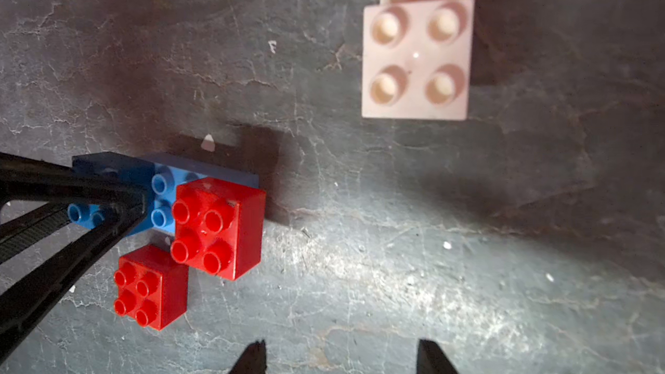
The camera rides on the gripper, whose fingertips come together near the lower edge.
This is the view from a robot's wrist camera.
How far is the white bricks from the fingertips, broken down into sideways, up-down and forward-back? Right 0.9 in / up 2.7 in / forward 1.7 in.
